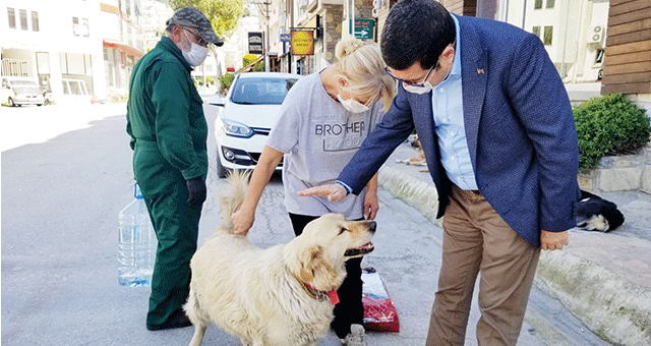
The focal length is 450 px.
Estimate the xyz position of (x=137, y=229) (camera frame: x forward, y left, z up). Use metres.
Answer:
(5.09, 2.11, -0.63)

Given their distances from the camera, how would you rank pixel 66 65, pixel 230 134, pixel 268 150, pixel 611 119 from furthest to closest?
pixel 66 65
pixel 230 134
pixel 611 119
pixel 268 150

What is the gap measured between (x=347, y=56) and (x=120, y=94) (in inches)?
2015

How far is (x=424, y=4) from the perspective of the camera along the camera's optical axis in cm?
174

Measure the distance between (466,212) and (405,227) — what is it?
3.56 m

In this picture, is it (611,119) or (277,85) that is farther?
(277,85)

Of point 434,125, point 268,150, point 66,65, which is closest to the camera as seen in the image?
point 434,125

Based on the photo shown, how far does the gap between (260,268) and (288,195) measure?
1.93 ft

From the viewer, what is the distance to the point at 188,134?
118 inches

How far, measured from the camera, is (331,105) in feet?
9.16

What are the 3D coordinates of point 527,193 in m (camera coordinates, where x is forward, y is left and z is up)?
(1.98, -0.88, -0.09)

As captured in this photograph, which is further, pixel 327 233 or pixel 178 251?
pixel 178 251

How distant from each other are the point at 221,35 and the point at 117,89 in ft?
44.6

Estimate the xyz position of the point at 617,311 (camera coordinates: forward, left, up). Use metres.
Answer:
(3.03, -1.95, -0.93)

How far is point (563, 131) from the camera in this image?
178 centimetres

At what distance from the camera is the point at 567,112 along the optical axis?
1.79 meters

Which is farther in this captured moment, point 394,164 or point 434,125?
point 394,164

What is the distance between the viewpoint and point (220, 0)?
45.8m

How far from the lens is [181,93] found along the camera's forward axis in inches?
117

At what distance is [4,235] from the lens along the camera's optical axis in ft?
18.0

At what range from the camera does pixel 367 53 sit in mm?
2602

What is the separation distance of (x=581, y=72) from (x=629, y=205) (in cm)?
361

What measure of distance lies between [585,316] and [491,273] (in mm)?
1648
